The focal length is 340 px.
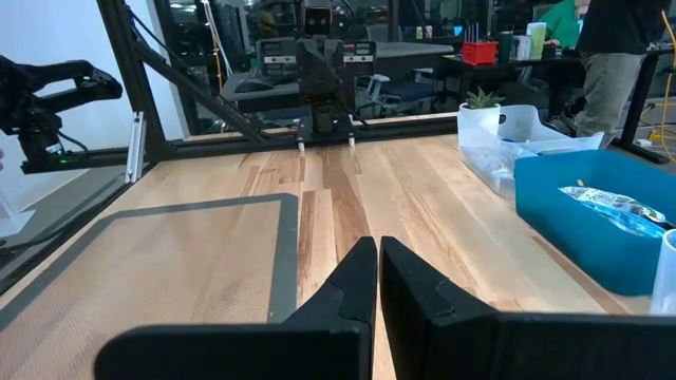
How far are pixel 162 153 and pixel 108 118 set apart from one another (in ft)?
8.474

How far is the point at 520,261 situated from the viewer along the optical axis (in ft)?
1.121

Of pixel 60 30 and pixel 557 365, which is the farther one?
pixel 60 30

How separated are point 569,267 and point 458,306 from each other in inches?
13.26

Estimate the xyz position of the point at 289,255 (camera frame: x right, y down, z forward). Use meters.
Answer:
(-0.060, 0.074, 0.394)

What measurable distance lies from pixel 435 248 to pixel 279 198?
261mm

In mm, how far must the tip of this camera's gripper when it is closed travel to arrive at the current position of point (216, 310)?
267

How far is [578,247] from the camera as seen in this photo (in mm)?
332

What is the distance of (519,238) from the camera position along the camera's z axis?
37.9 cm

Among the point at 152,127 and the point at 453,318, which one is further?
the point at 152,127

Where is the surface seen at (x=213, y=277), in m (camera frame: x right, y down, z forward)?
(-0.139, 0.093, 0.370)

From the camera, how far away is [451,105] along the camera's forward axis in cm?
307.9

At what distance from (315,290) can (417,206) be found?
204 mm

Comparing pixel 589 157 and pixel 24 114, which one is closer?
pixel 589 157

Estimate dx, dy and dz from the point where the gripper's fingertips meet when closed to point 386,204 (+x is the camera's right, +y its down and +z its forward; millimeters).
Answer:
(51, 0, 381)

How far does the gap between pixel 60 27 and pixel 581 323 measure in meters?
3.420

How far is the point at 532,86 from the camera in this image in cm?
286.7

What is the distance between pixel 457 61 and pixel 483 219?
2.412 metres

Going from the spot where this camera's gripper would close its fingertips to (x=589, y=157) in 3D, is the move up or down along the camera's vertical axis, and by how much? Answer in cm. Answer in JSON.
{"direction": "up", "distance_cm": 6.1}

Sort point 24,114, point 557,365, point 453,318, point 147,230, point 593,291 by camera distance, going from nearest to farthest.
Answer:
1. point 557,365
2. point 453,318
3. point 593,291
4. point 147,230
5. point 24,114

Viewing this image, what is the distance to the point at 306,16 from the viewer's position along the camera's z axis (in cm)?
53.5

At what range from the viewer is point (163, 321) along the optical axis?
1.029 feet

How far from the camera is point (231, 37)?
132.17 inches

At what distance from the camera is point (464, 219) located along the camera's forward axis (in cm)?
43.4

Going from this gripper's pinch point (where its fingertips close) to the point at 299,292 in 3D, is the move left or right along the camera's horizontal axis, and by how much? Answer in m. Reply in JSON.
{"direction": "left", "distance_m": 0.053}

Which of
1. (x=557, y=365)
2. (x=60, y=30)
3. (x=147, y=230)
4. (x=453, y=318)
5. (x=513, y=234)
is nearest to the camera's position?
(x=557, y=365)

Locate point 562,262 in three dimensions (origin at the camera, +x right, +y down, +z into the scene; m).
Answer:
(0.219, 0.071, 0.339)
